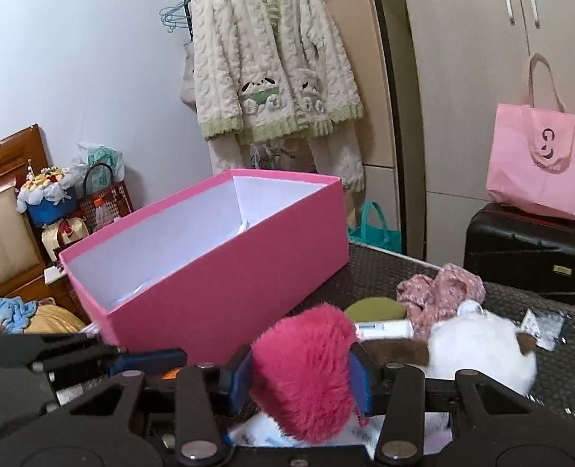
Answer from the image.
The direct distance between point (574,255) and the pink pompom at (306,377) works out to 31 inches.
The photo places the pink pompom at (306,377) at a depth of 5 inches.
Of point (574,255) and point (110,155), the one in front from the camera's view is point (574,255).
Point (236,140) sits 41 inches from the camera.
